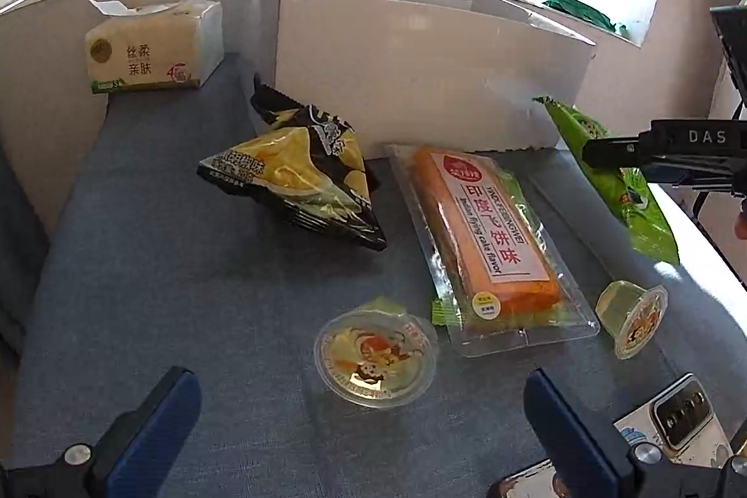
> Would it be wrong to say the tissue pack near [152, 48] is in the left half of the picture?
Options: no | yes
no
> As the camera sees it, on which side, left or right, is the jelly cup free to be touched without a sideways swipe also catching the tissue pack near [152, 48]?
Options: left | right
right
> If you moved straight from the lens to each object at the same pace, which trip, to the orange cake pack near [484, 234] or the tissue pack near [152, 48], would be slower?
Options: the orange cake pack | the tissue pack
the tissue pack
